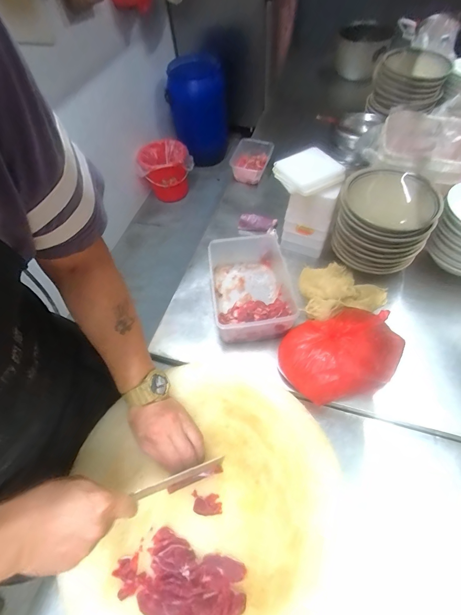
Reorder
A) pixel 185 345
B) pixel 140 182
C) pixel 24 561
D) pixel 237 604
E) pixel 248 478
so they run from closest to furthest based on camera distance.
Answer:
pixel 24 561 < pixel 237 604 < pixel 248 478 < pixel 185 345 < pixel 140 182

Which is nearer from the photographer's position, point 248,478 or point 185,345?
point 248,478

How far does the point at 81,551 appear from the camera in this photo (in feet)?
1.075

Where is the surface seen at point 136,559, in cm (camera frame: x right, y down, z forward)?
(-13.0, 35.1, 41.5)

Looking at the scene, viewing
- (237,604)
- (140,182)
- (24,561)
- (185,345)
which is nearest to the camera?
(24,561)

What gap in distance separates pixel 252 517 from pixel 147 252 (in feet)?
6.442

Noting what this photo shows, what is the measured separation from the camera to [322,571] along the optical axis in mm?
402

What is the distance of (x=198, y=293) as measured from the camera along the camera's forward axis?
73.6cm

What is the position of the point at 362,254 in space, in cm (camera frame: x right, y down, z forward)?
(29.7, -11.9, 66.9)

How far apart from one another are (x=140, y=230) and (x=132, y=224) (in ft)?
0.234

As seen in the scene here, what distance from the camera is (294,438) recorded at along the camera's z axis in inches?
19.25

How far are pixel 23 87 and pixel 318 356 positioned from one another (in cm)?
51.2

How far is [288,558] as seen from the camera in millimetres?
408

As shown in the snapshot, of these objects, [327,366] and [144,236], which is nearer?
[327,366]

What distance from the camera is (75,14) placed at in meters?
1.206

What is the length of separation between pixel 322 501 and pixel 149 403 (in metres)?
0.298

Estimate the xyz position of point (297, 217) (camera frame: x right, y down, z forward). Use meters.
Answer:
(0.166, -0.223, 0.739)

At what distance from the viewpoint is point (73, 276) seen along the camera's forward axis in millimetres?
393

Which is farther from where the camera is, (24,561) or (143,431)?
(143,431)

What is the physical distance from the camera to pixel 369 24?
1.292m

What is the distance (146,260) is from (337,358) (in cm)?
186.4

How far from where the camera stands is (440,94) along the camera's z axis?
0.904 metres

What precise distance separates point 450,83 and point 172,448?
121.0cm
